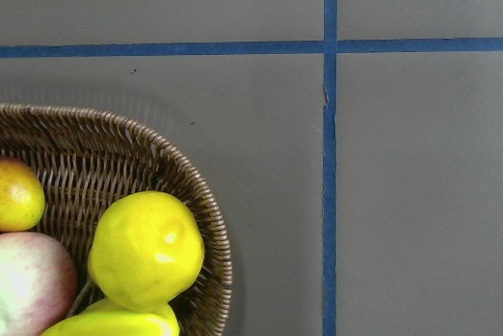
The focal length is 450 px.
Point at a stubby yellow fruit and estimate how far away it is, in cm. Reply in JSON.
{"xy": [20, 197], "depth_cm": 31.8}
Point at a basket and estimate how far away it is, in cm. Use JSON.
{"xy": [91, 156], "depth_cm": 34.9}
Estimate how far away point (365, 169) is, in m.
0.34
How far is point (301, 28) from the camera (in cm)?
35.0
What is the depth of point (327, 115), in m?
0.35
